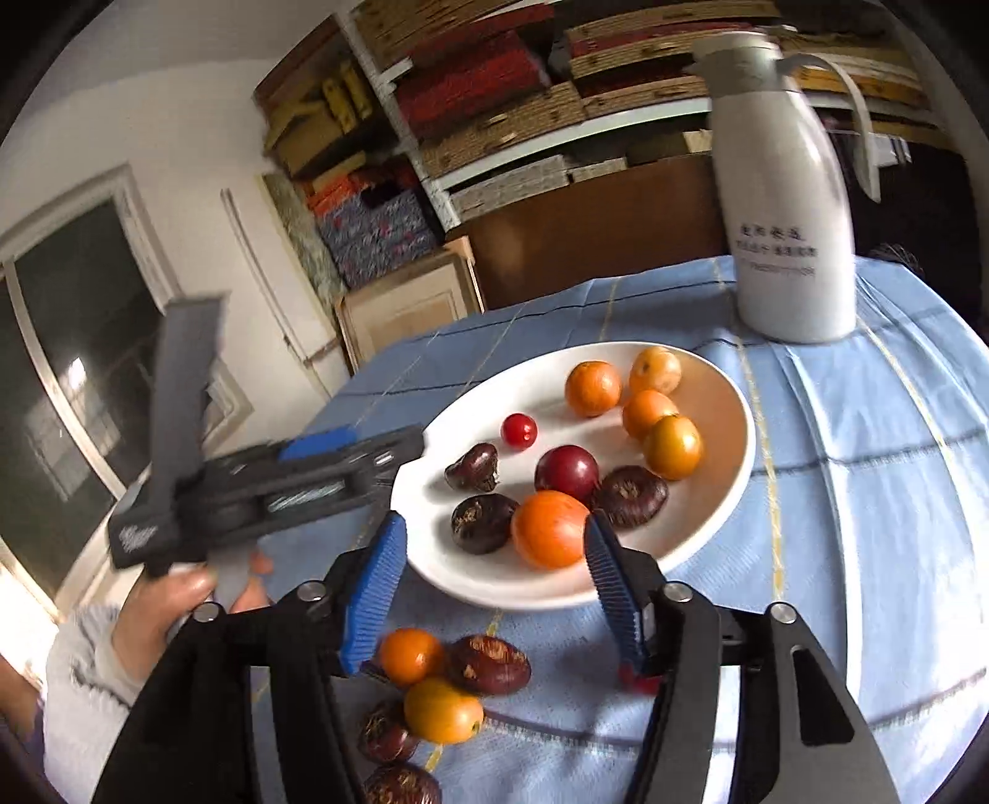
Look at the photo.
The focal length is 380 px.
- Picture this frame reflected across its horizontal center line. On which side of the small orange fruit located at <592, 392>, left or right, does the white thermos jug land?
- Right
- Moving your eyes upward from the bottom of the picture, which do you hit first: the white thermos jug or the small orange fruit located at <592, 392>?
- The small orange fruit
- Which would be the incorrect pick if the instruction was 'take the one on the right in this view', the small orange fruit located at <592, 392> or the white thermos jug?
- The small orange fruit
